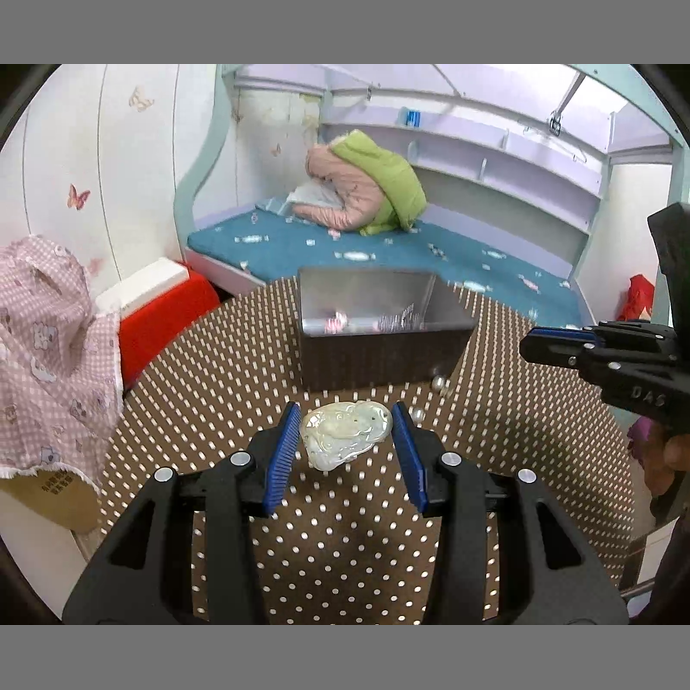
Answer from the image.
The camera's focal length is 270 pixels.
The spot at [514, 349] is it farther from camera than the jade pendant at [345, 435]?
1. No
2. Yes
2.
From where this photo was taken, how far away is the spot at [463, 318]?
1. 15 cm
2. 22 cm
2.
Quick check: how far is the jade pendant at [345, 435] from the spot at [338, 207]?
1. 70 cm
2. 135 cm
2.
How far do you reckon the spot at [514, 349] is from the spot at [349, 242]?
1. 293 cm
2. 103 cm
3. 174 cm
2.
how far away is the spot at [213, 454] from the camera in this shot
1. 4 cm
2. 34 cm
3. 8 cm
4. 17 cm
4.
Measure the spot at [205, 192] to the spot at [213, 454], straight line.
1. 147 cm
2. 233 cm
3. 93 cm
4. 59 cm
1.
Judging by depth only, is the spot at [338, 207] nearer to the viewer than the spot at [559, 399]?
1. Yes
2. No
2.
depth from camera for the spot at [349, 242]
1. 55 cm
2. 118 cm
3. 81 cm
2.
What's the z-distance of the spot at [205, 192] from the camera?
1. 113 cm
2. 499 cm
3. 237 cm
1.
